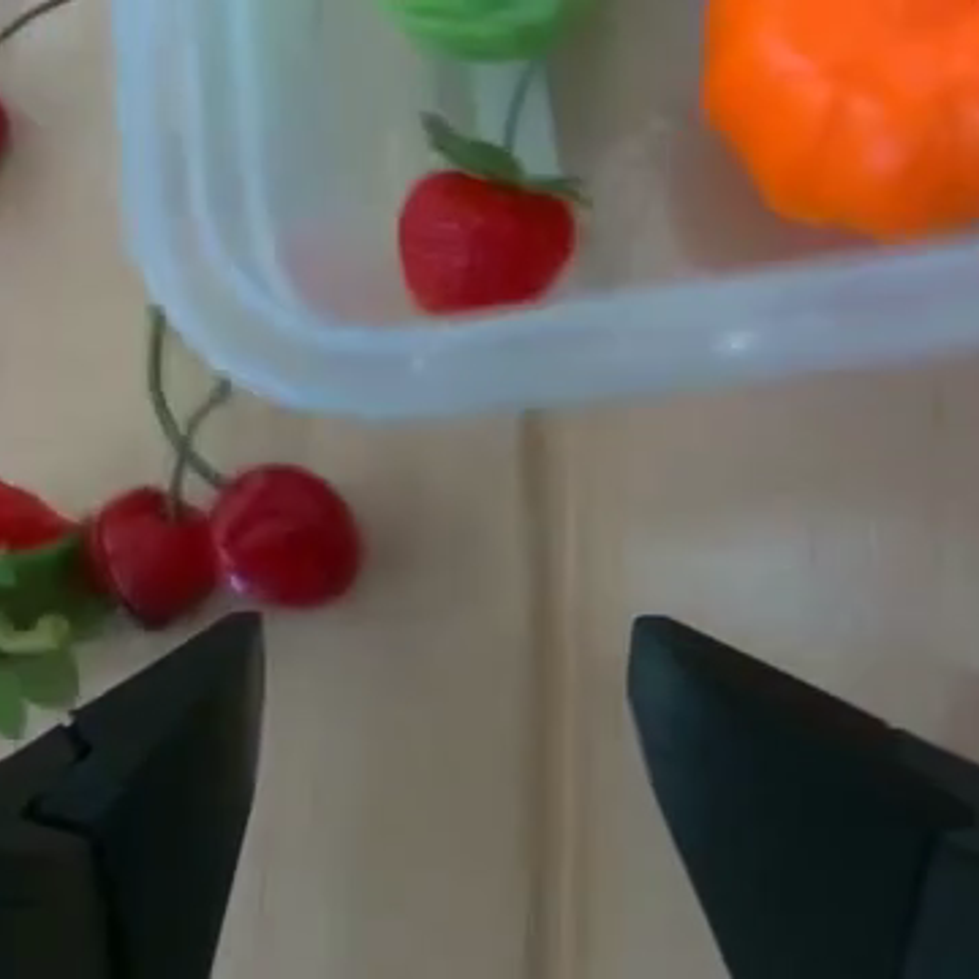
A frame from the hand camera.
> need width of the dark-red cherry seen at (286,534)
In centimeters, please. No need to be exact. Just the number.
2
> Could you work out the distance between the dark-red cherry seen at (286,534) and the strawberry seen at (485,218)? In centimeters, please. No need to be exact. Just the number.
5
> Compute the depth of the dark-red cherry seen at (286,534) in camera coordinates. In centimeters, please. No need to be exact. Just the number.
13
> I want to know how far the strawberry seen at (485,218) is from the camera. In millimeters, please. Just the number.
128
